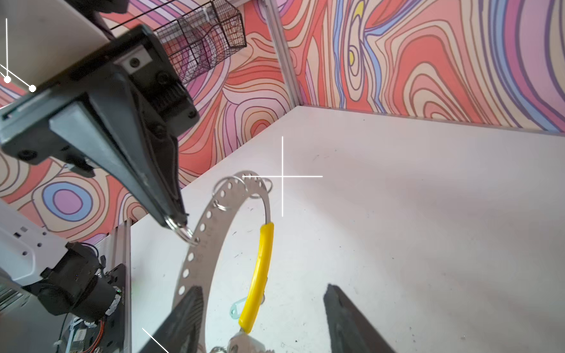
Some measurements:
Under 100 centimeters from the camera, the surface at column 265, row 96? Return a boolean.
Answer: true
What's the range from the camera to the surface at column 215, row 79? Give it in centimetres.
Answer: Close to 68.9 centimeters.
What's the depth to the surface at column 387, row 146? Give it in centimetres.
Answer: 49.2 centimeters, roughly.
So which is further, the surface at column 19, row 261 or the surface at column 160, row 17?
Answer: The surface at column 160, row 17 is the more distant one.
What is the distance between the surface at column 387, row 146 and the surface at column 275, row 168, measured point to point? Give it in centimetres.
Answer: It comes to 26.5 centimeters.
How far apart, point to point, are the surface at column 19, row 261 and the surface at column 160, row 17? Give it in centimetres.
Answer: Roughly 59.1 centimeters.
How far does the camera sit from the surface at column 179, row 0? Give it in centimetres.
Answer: About 56.3 centimeters from the camera.
